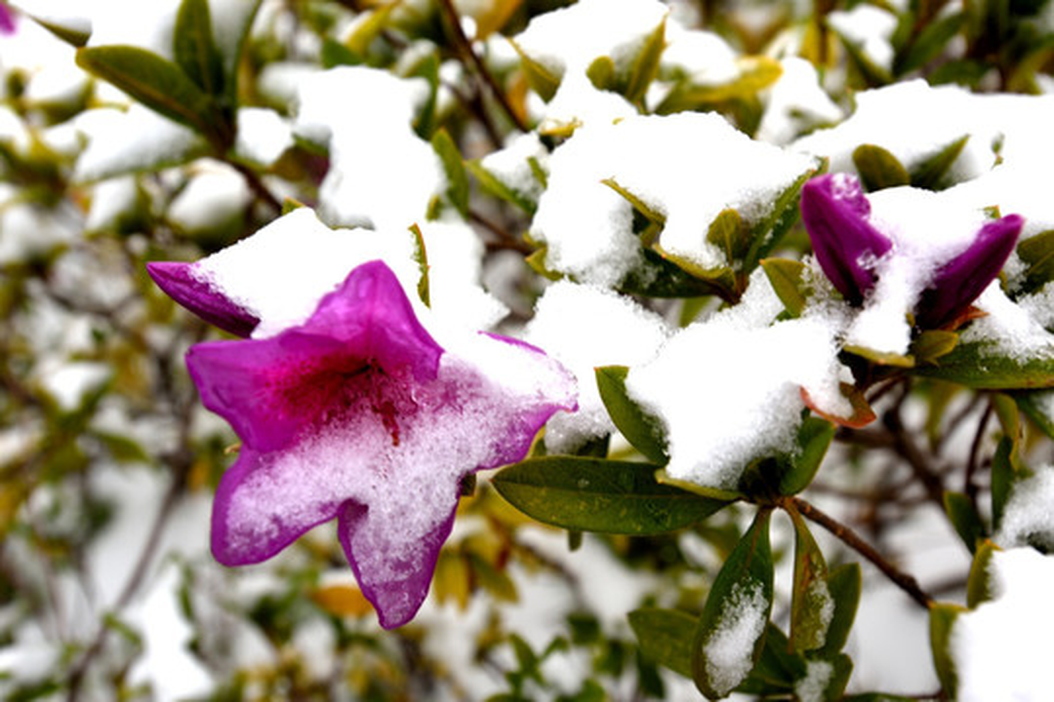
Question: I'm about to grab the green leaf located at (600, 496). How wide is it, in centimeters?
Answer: 1.0 cm

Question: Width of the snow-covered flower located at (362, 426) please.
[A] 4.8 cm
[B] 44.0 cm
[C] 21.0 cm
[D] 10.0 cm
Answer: [A]

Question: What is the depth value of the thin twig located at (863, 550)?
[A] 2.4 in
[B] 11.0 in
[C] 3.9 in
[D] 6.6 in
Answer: [D]

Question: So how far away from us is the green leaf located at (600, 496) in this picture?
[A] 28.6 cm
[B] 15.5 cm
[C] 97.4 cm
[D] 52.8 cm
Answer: [B]

